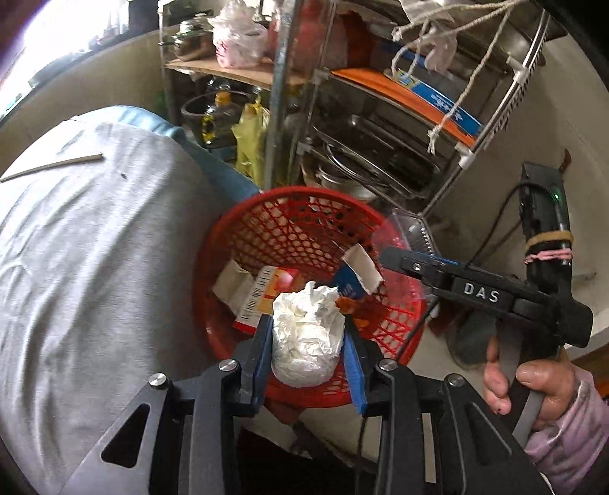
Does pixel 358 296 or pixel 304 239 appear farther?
pixel 304 239

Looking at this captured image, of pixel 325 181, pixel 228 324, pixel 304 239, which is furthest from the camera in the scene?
pixel 325 181

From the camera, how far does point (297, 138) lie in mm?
486

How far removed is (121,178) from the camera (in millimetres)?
176

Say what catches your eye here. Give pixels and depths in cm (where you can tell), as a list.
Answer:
- red mesh basket (243,243)
- crumpled white tissue wad (306,338): 10.5 cm
- grey-covered table (95,248)
- metal rack (462,158): 28.7 cm

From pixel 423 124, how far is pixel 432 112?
0.059 m

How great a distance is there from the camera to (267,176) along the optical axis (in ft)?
1.889

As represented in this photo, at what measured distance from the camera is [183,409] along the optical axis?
0.062m

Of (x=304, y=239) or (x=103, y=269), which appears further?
(x=304, y=239)

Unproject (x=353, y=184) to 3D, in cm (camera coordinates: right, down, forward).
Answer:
(12.2, -18.7, 54.2)

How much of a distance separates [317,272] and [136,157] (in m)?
0.299

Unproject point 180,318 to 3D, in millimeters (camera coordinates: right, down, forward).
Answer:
(-86, 40, 144)

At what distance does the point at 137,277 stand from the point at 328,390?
17.4 centimetres

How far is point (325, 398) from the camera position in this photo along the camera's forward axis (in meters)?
0.164

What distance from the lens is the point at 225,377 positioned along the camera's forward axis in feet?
0.233

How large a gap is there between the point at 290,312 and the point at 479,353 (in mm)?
875

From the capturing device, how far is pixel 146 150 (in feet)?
0.603

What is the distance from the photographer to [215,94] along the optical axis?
69.4cm
